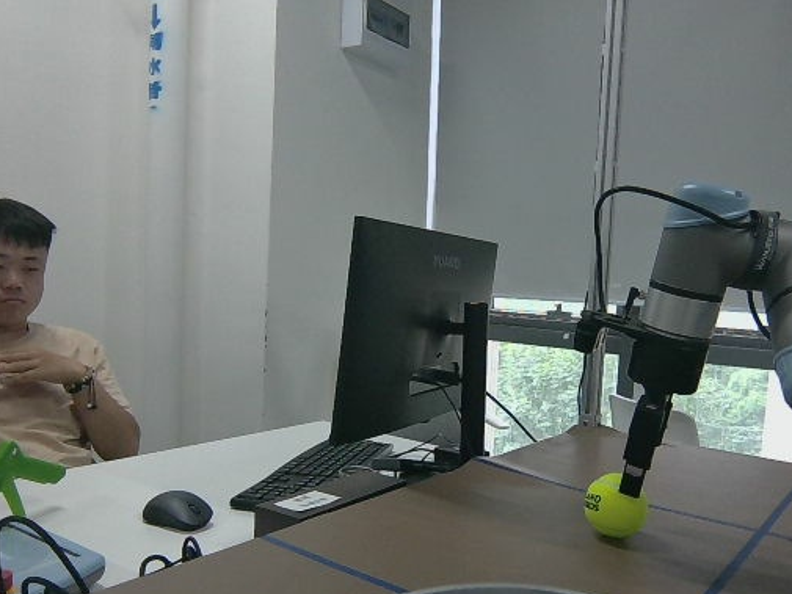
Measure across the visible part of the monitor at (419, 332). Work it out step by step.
Real span ≈ 31.2 cm
Edge pixels: (409, 425), (430, 231)
Span in pixels = √((430 − 409)² + (425 − 231)²) = 195 px
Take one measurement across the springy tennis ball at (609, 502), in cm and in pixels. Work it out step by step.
Real span ≈ 6.6 cm
Edge pixels: (590, 487), (640, 527)
Span in pixels = √((640 − 590)² + (527 − 487)²) = 64 px
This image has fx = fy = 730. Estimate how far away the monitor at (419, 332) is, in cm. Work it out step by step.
Depth = focal length × real span / span in pixels = 730 × 31.2 / 195 = 116.8 cm
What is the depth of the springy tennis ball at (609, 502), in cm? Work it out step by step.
Depth = focal length × real span / span in pixels = 730 × 6.6 / 64 = 75.3 cm
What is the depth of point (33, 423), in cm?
153.6
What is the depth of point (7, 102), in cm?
223.0
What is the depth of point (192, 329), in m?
2.493
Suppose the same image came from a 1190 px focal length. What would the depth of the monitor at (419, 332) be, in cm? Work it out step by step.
Depth = focal length × real span / span in pixels = 1190 × 31.2 / 195 = 190.4 cm
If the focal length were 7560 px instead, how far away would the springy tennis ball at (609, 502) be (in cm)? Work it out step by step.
Depth = focal length × real span / span in pixels = 7560 × 6.6 / 64 = 779.6 cm
